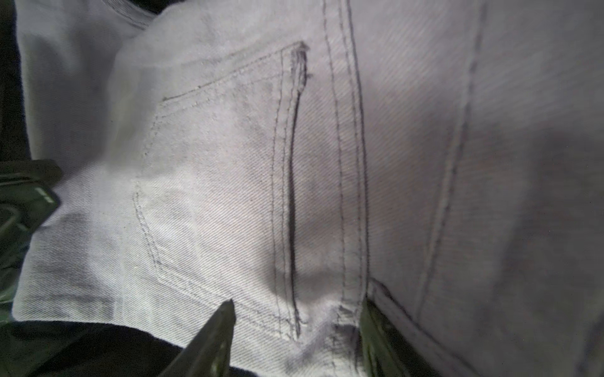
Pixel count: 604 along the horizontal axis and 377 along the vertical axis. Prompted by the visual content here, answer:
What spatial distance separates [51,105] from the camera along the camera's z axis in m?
0.169

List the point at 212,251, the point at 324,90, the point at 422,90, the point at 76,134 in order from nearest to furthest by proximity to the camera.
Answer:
the point at 422,90
the point at 324,90
the point at 212,251
the point at 76,134

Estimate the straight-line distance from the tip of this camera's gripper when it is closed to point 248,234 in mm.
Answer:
40

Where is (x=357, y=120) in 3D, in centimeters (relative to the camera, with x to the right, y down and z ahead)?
(2.2, -2.3, 7.5)

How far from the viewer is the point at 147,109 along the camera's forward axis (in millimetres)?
152

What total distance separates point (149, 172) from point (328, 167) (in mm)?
130

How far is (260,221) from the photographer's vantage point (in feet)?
0.346

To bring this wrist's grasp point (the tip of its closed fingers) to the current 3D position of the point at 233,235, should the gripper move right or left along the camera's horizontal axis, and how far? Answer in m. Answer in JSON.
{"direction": "left", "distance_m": 0.032}

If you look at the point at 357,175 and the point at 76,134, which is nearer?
the point at 357,175

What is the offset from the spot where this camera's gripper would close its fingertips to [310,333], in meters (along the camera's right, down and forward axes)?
(0.009, 0.013, 0.007)

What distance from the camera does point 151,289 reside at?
0.509ft

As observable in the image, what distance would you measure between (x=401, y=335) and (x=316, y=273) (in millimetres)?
37

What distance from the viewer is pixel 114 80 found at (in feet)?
0.568

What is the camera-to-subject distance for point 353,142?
77 millimetres

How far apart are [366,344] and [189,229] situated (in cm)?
11.2

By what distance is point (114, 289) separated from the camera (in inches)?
6.94

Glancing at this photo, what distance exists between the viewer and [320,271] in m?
0.093

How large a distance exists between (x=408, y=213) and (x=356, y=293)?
0.122ft

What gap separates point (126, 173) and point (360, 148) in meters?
0.173

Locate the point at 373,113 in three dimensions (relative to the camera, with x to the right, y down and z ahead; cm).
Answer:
(2.7, -2.4, 7.1)

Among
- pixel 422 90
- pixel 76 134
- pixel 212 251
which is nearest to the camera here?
pixel 422 90

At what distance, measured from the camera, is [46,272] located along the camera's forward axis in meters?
0.172

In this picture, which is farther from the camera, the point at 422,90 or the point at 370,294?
the point at 370,294

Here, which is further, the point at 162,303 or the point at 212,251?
the point at 162,303

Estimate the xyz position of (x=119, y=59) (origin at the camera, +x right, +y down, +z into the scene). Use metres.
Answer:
(-0.140, -0.098, 0.171)

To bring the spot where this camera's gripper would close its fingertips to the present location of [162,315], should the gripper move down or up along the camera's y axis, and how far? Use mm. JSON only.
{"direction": "down", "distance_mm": 32}

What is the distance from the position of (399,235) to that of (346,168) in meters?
0.029
